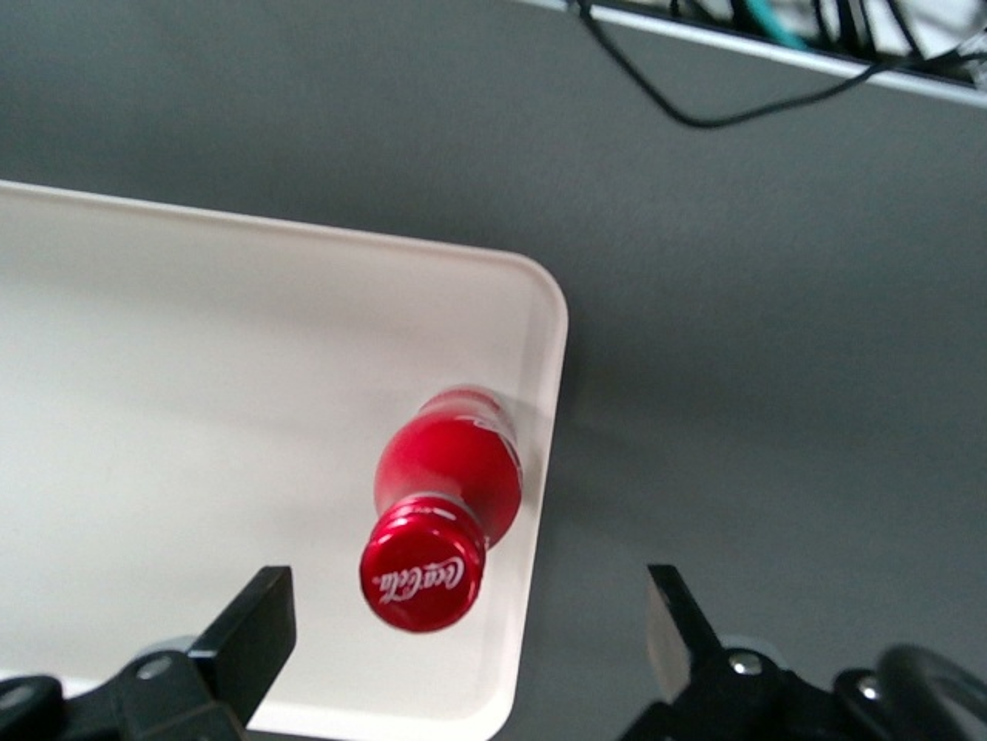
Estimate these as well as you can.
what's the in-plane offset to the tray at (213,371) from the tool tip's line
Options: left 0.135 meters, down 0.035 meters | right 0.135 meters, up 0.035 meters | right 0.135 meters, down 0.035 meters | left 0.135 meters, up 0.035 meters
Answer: left 0.135 meters, up 0.035 meters
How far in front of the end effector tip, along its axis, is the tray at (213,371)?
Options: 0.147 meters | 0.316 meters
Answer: 0.147 meters
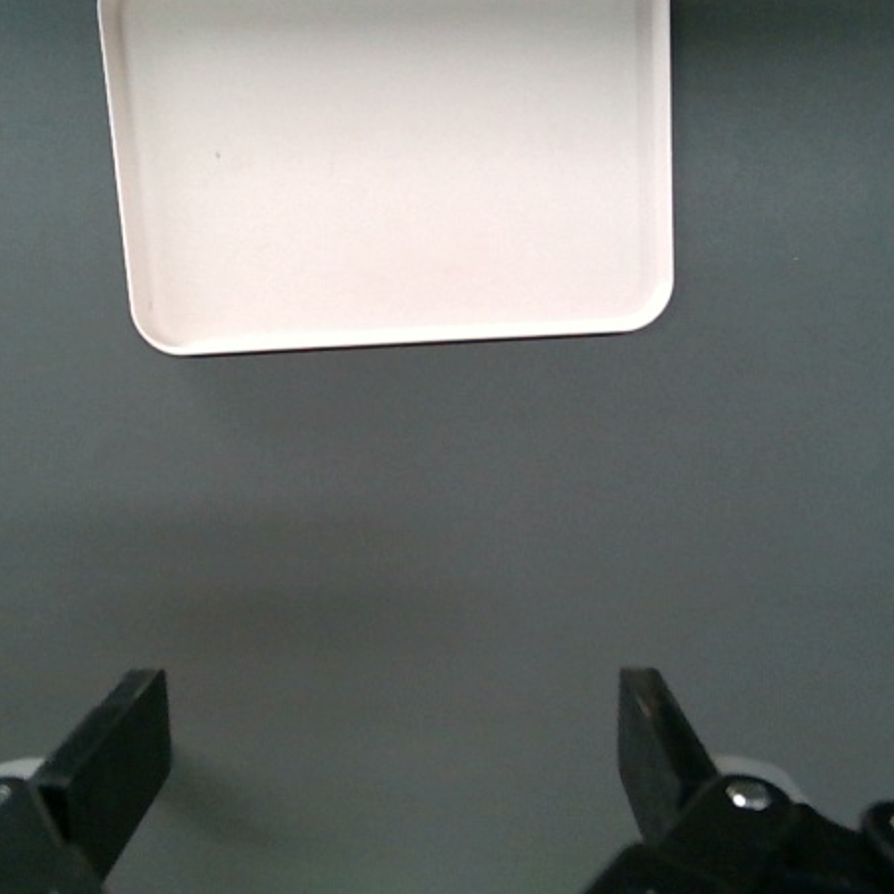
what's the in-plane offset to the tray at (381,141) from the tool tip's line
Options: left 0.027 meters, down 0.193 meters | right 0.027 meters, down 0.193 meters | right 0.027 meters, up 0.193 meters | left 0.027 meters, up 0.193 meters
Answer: left 0.027 meters, up 0.193 meters
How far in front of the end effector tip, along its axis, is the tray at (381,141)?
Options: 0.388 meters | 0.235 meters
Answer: 0.388 meters
